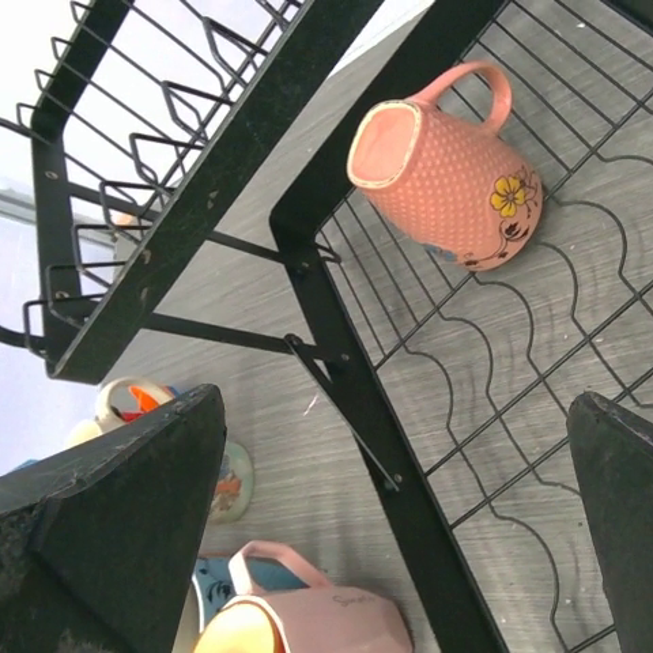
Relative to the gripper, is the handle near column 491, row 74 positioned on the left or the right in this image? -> right
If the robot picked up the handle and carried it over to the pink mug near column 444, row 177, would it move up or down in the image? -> down
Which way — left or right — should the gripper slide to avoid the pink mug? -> left
